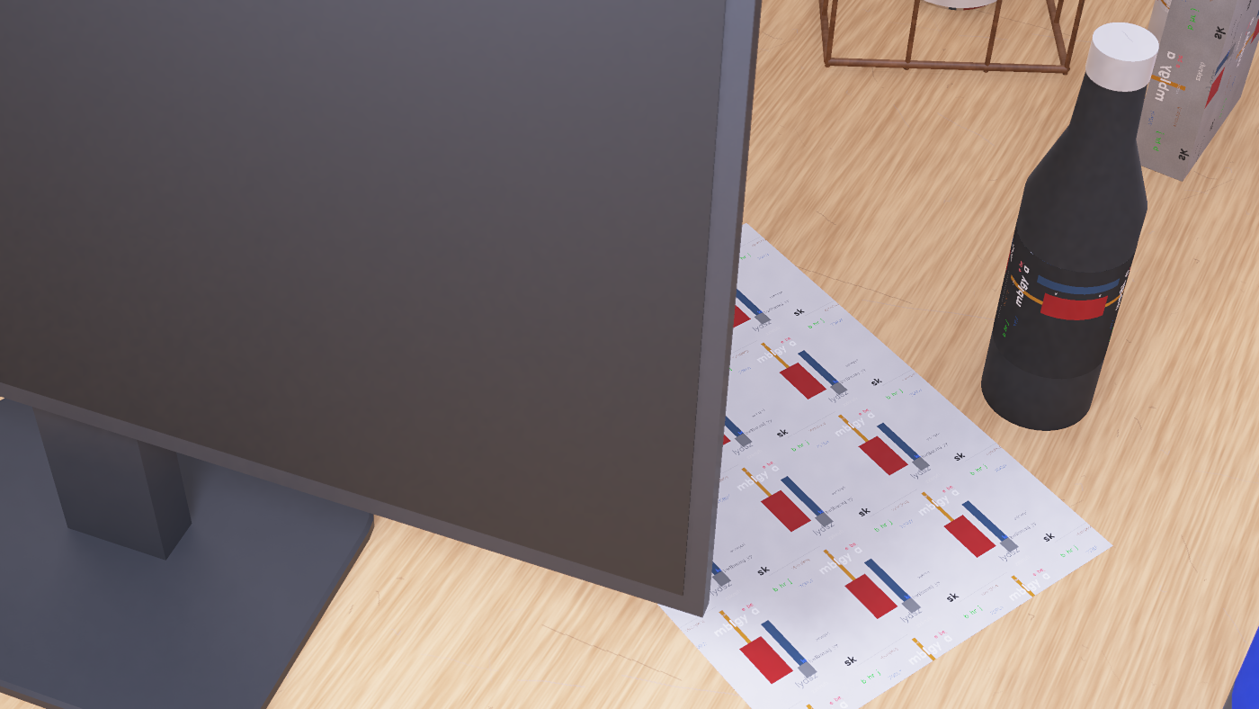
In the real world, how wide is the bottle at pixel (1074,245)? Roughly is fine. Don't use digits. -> Six centimetres.
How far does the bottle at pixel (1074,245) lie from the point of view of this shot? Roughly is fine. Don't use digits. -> Ninety-two centimetres.
